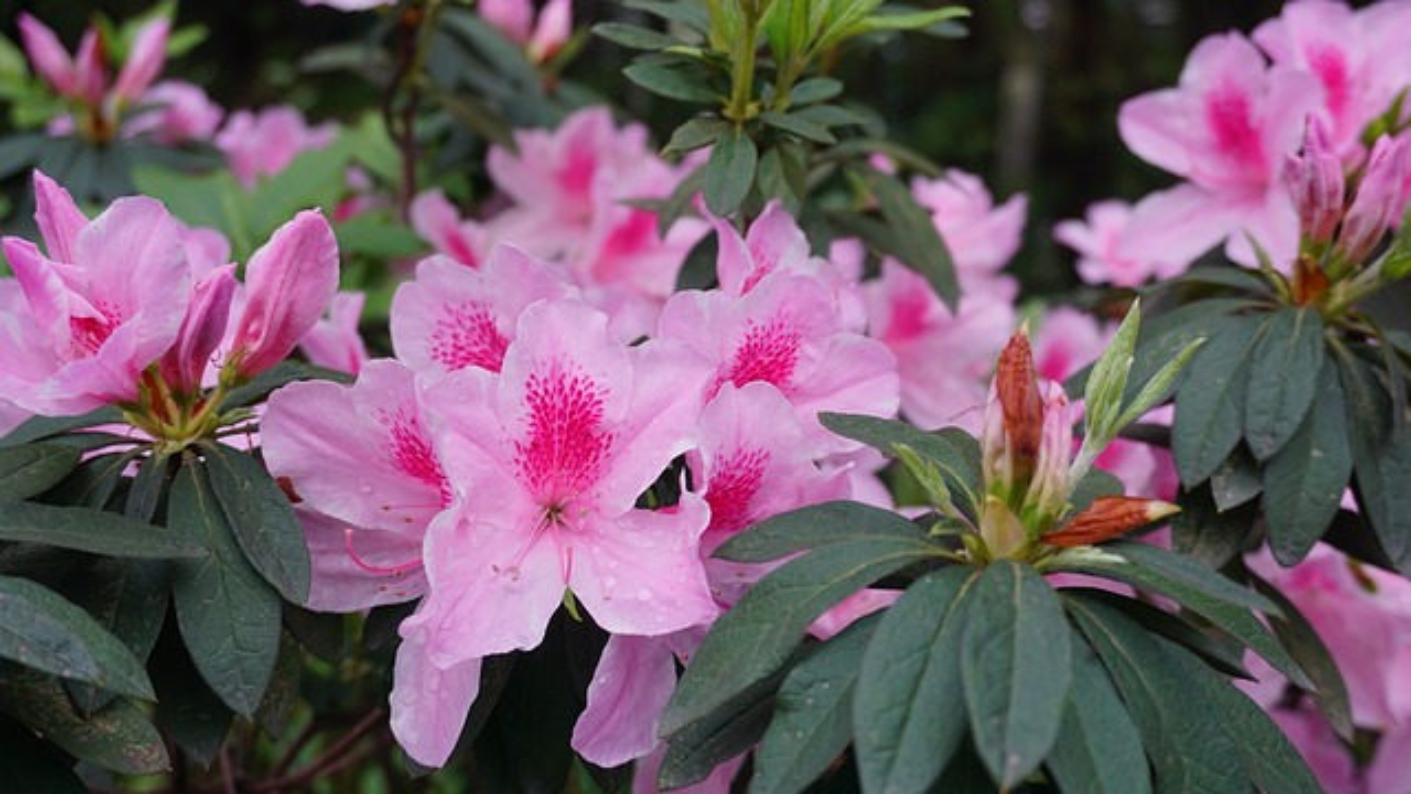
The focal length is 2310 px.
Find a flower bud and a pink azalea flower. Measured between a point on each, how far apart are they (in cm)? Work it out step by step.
Flower bud: at (1315, 184), depth: about 54.2 cm
Pink azalea flower: at (561, 492), depth: about 46.6 cm
Gap across the image: about 18.6 cm
Depth gap = 54.2 - 46.6 = 7.6 cm
Total distance = sqrt(gap across the image^2 + depth gap^2) = sqrt(18.6^2 + 7.6^2) = 20.1 cm
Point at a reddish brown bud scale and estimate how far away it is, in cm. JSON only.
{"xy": [1110, 519], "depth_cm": 43.9}
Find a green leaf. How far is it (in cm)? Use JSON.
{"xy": [781, 620], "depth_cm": 42.8}
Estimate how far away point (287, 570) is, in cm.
45.0
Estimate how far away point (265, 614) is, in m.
0.45
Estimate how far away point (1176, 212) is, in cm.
63.6
